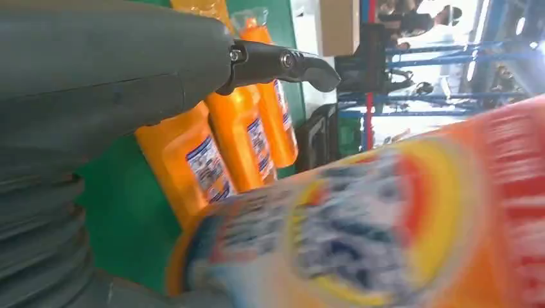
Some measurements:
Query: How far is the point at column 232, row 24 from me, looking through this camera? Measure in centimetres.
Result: 42.4 cm
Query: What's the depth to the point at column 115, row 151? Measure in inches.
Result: 10.5 in
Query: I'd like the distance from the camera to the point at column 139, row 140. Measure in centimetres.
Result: 26.7 cm
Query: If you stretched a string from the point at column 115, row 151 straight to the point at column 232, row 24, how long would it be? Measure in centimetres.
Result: 26.9 cm
